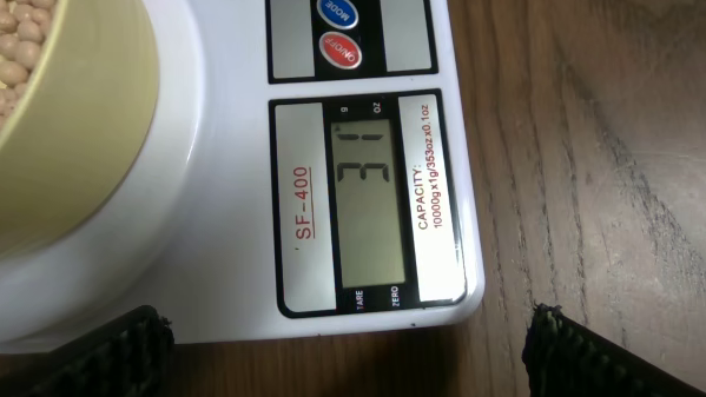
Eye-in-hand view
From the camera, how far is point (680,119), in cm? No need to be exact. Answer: 13 cm
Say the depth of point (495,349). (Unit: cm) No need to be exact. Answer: 12 cm
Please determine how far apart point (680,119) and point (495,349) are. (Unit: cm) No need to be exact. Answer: 10 cm
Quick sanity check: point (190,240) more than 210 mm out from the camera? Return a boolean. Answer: false
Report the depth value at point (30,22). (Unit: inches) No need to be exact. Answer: 4 in
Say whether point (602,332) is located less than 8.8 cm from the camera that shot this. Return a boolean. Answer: false
